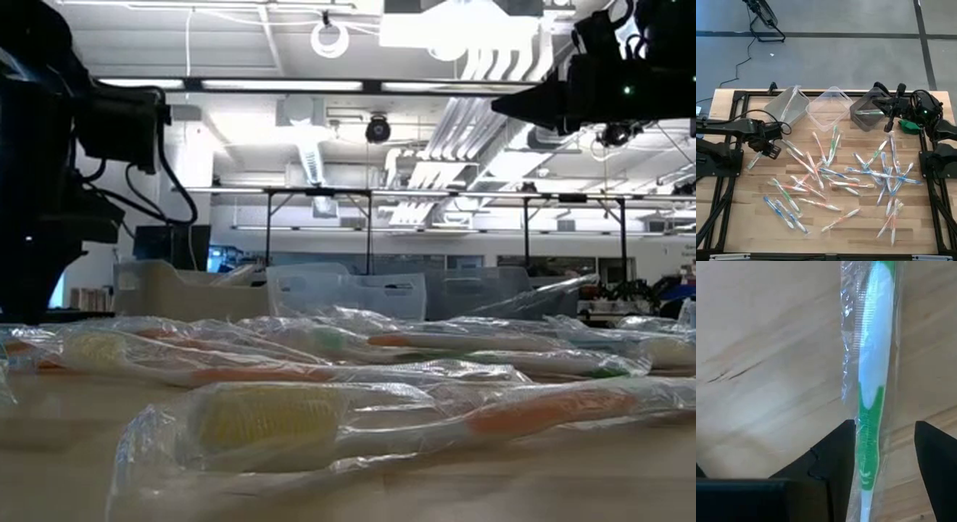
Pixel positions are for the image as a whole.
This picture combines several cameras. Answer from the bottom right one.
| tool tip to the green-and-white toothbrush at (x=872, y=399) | 1.7 centimetres |
